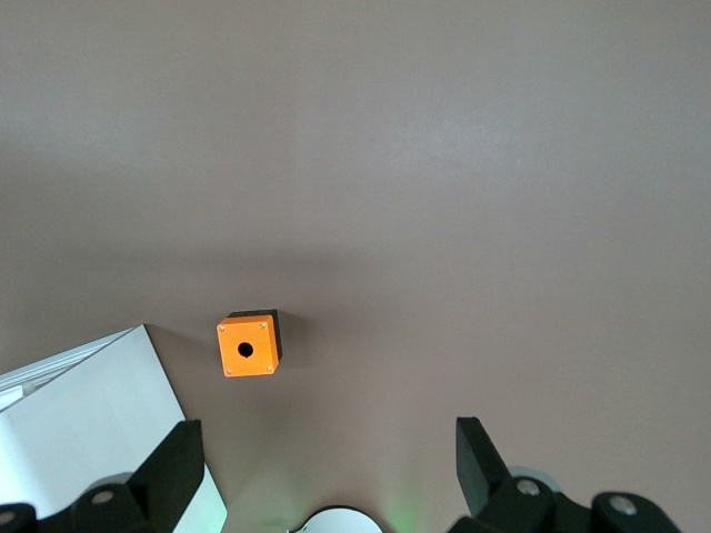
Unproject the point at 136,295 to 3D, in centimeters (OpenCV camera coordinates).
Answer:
(-34.3, 4.3, 66.0)

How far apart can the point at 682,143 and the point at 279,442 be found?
742mm

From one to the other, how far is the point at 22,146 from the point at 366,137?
0.502 meters

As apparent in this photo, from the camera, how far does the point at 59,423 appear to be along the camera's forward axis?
44.3 centimetres

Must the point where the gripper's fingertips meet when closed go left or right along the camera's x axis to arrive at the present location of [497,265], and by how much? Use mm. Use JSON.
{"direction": "right", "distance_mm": 214}

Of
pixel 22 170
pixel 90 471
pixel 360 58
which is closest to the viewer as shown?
pixel 90 471

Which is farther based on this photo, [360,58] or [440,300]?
[440,300]

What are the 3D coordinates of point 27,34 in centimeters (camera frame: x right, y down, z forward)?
(-45.9, -32.4, 59.3)

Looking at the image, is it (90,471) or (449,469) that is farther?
(449,469)

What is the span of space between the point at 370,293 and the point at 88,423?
0.387 m

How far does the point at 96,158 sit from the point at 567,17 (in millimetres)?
682

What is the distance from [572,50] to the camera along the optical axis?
0.567 metres

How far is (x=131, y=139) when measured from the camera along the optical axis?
61.5cm

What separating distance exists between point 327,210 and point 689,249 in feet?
1.717

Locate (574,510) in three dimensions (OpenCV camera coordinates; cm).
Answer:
(5.2, 5.8, 10.3)

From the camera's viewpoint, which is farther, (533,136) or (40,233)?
(40,233)

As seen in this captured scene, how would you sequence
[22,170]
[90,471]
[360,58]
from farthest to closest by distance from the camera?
[22,170]
[360,58]
[90,471]

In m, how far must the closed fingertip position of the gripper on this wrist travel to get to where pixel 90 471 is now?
0.438

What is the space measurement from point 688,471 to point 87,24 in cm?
111.8

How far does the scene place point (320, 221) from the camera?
626mm

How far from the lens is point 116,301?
0.663 metres

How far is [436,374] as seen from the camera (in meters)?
0.665

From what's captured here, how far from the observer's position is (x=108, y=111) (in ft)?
1.997

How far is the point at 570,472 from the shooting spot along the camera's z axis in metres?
0.687

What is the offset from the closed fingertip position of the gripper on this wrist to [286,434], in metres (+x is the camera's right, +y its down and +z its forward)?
(-0.106, 0.211, 0.532)

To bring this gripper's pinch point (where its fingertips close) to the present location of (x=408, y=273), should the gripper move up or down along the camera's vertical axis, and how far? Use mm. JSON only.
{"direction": "up", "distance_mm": 52}

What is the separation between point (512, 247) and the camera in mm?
621
